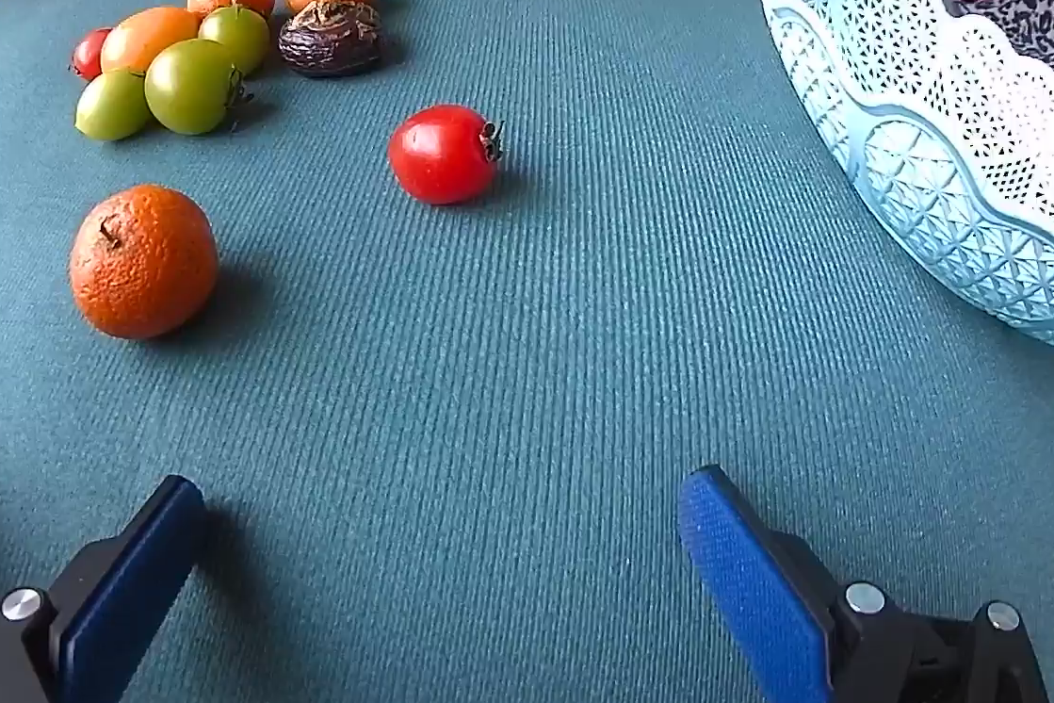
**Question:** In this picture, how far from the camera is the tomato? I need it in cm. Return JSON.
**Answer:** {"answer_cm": 13.8}

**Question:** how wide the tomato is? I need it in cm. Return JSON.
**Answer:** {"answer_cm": 2.8}

